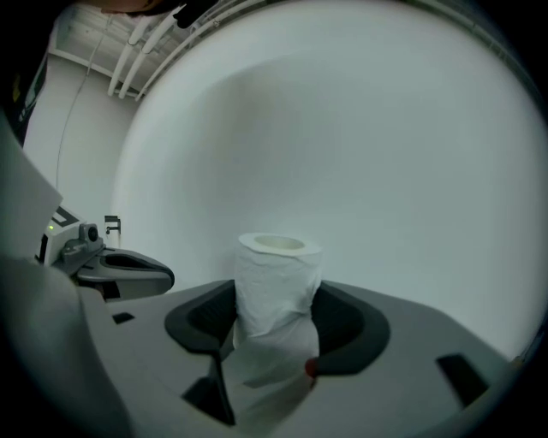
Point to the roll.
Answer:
(276, 282)

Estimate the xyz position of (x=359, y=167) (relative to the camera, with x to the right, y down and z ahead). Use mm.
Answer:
(90, -54, 119)

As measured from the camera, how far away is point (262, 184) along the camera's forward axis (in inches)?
5.98

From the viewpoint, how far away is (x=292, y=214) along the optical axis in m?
0.139

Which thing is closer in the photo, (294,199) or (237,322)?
(237,322)

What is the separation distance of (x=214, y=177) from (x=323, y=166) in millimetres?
152

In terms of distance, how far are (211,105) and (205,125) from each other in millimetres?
52

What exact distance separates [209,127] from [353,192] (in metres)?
0.255

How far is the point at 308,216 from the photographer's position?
0.134 meters

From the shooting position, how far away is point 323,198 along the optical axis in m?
0.130

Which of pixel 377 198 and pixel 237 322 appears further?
pixel 377 198

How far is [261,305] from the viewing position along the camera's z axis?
69 mm

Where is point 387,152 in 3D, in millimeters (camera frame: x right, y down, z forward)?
(127, -73, 109)

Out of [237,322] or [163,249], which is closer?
[237,322]

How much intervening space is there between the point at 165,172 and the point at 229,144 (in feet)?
0.628

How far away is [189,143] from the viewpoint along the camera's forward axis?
0.213 m

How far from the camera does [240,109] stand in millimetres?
171

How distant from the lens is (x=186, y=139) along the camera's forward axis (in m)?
0.219
